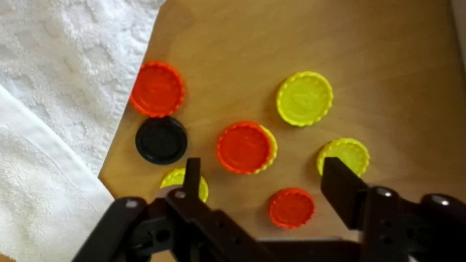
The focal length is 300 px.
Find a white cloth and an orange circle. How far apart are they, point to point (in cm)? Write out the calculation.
White cloth: pixel (49, 89), depth ≈ 16.4 cm
Orange circle: pixel (244, 147), depth ≈ 18.3 cm
Gap in the image plane ≈ 11.5 cm
Depth gap = 18.3 - 16.4 = 1.9 cm
Straight-line distance = sqrt(gap in the image plane^2 + depth gap^2) = sqrt(11.5^2 + 1.9^2) = 11.7 cm
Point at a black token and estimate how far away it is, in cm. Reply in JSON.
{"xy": [161, 141], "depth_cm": 18.1}
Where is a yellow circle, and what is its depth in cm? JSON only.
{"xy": [273, 152], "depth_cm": 17.9}
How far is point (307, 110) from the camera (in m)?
0.17
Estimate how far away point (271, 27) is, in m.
0.16
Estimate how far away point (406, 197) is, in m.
0.21
